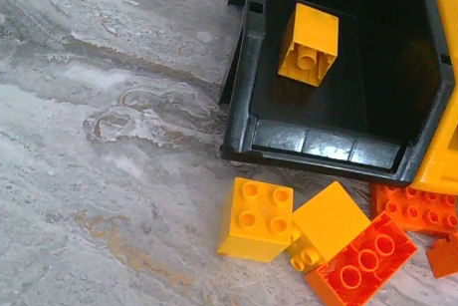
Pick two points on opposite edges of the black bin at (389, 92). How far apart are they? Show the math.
Physical size ≈ 12.8 cm
Opposite edges: (225, 76), (453, 76)
Apparent size = 453 − 225 = 228 px
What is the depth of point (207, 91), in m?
0.260
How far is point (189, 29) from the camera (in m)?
0.274
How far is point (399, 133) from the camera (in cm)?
24.6
